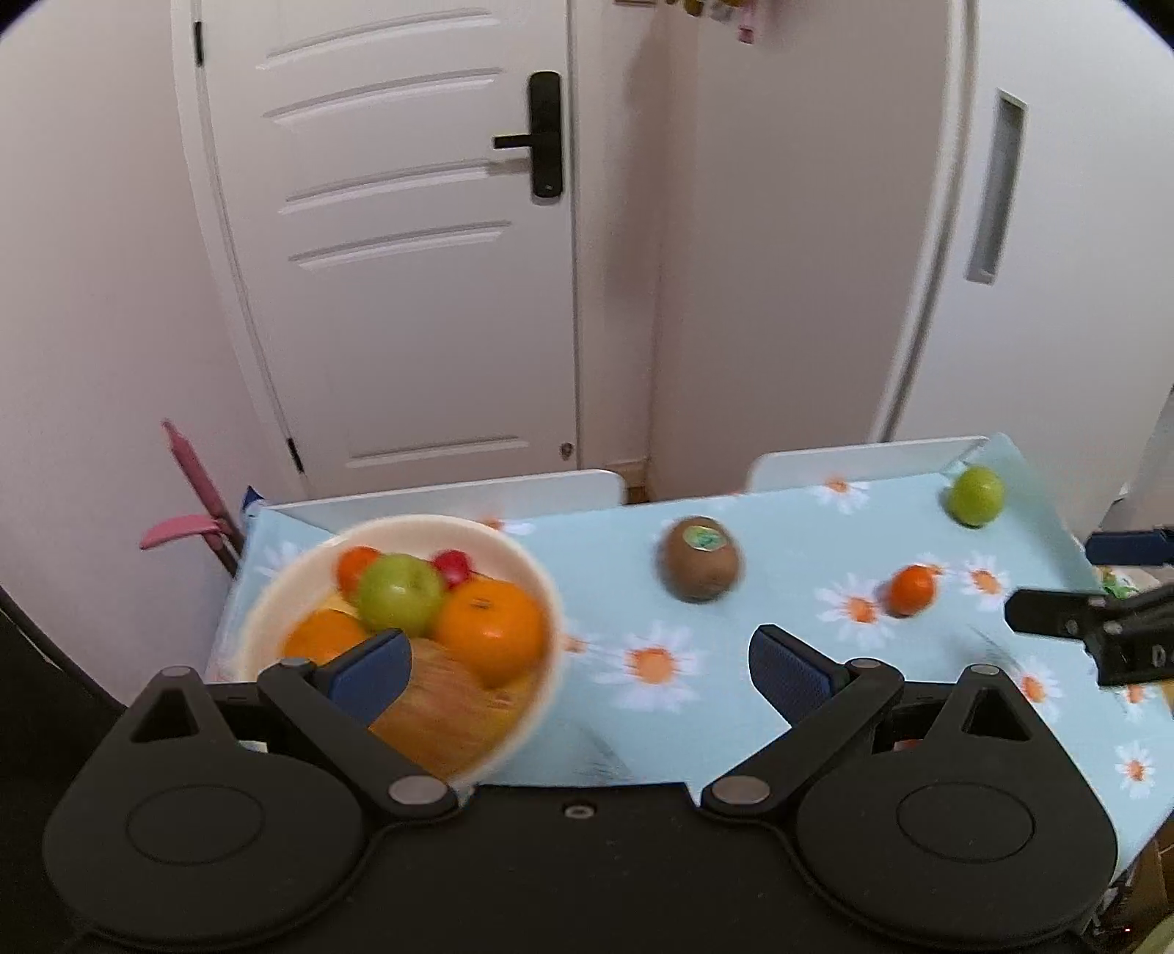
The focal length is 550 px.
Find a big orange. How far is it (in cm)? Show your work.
Position in the image: (491, 624)
Edges: (452, 590), (534, 667)
Apparent size = √((534 − 452)² + (667 − 590)²) = 112 px
Real size ≈ 6.2 cm
Depth = focal length × real size ÷ apparent size = 550 × 6.2 ÷ 112 = 30.4 cm
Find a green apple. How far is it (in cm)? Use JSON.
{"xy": [401, 591], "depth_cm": 29.6}
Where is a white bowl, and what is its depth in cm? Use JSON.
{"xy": [303, 584], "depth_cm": 33.5}
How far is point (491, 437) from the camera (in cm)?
141.4
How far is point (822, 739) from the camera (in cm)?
7.0
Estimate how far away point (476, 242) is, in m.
1.064
